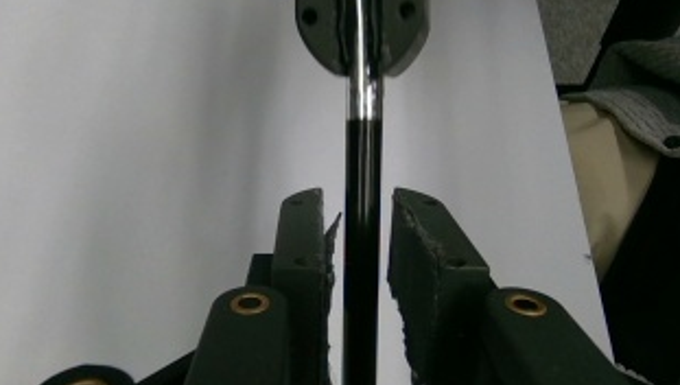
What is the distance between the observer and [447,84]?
0.230 metres

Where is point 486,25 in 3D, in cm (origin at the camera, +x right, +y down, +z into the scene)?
(7.4, -8.5, 24.6)

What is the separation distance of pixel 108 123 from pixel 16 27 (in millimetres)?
83

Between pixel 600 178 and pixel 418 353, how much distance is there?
0.932ft

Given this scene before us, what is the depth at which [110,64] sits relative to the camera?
22.9cm

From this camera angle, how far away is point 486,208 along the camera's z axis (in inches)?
8.10

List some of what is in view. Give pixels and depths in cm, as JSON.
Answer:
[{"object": "brush", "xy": [357, 265], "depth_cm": 9.1}]

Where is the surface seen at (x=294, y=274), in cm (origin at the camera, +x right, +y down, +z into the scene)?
(-0.8, 1.3, 7.7)

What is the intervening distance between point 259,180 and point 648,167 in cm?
25.4

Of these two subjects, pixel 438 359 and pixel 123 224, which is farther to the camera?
pixel 123 224

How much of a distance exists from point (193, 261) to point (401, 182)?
0.310ft

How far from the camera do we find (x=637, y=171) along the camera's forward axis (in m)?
0.312

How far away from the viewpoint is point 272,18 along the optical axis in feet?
0.794

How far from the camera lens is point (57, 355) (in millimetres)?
176

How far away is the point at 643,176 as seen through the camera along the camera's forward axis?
310mm

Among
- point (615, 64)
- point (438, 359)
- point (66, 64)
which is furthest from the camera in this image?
point (615, 64)

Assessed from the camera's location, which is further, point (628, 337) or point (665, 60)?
point (665, 60)

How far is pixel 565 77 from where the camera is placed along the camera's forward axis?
0.996m
